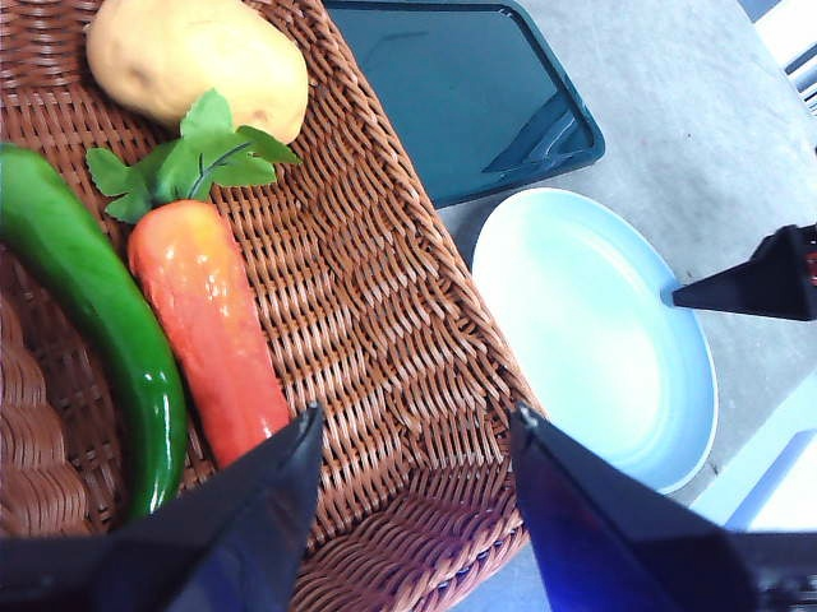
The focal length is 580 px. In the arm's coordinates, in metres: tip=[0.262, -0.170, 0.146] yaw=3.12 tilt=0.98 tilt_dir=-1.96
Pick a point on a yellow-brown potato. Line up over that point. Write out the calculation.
Yellow-brown potato: at (157, 51)
Spot straight below the gripper: (263, 522)
Error right in the picture ~ -0.080 m
Error up in the picture ~ 0.157 m
Picture right, in the arm's axes = (cos(yaw), sin(yaw)) = (cos(3.12), sin(3.12)) = (-1.000, 0.022)
Picture up, in the arm's axes = (-sin(yaw), cos(yaw)) = (-0.022, -1.000)
Move = error right * picture right + error up * picture up = -0.080 * (-1.000, 0.022) + 0.157 * (-0.022, -1.000) = (0.077, -0.159) m
Target = tip + move = (0.262, -0.170) + (0.077, -0.159) = (0.339, -0.329) m
Distance to move = sqrt(0.077**2 + (-0.159)**2) = 0.177 m
Lined up to begin with (within 0.02 m)? 0.177 >= 0.02, so no
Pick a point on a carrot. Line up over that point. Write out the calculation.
Carrot: at (185, 260)
Spot straight below the gripper: (263, 522)
Error right in the picture ~ -0.053 m
Error up in the picture ~ 0.081 m
Picture right, in the arm's axes = (cos(yaw), sin(yaw)) = (cos(3.12), sin(3.12)) = (-1.000, 0.022)
Picture up, in the arm's axes = (-sin(yaw), cos(yaw)) = (-0.022, -1.000)
Move = error right * picture right + error up * picture up = -0.053 * (-1.000, 0.022) + 0.081 * (-0.022, -1.000) = (0.051, -0.082) m
Target = tip + move = (0.262, -0.170) + (0.051, -0.082) = (0.313, -0.252) m
Distance to move = sqrt(0.051**2 + (-0.082)**2) = 0.097 m
Lined up to begin with (within 0.02 m)? 0.097 >= 0.02, so no
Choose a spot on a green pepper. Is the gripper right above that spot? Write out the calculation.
Green pepper: at (52, 232)
Spot straight below the gripper: (263, 522)
Error right in the picture ~ -0.096 m
Error up in the picture ~ 0.082 m
Picture right, in the arm's axes = (cos(yaw), sin(yaw)) = (cos(3.12), sin(3.12)) = (-1.000, 0.022)
Picture up, in the arm's axes = (-sin(yaw), cos(yaw)) = (-0.022, -1.000)
Move = error right * picture right + error up * picture up = -0.096 * (-1.000, 0.022) + 0.082 * (-0.022, -1.000) = (0.094, -0.084) m
Target = tip + move = (0.262, -0.170) + (0.094, -0.084) = (0.356, -0.254) m
Distance to move = sqrt(0.094**2 + (-0.084)**2) = 0.126 m
Lined up (within 0.02 m)? 0.126 >= 0.02, so no
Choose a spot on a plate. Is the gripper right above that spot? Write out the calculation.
Plate: at (575, 286)
Spot straight below the gripper: (263, 522)
Error right in the picture ~ 0.195 m
Error up in the picture ~ 0.170 m
Picture right, in the arm's axes = (cos(yaw), sin(yaw)) = (cos(3.12), sin(3.12)) = (-1.000, 0.022)
Picture up, in the arm's axes = (-sin(yaw), cos(yaw)) = (-0.022, -1.000)
Move = error right * picture right + error up * picture up = 0.195 * (-1.000, 0.022) + 0.170 * (-0.022, -1.000) = (-0.199, -0.166) m
Target = tip + move = (0.262, -0.170) + (-0.199, -0.166) = (0.063, -0.336) m
Distance to move = sqrt((-0.199)**2 + (-0.166)**2) = 0.259 m
Lined up (within 0.02 m)? 0.259 >= 0.02, so no
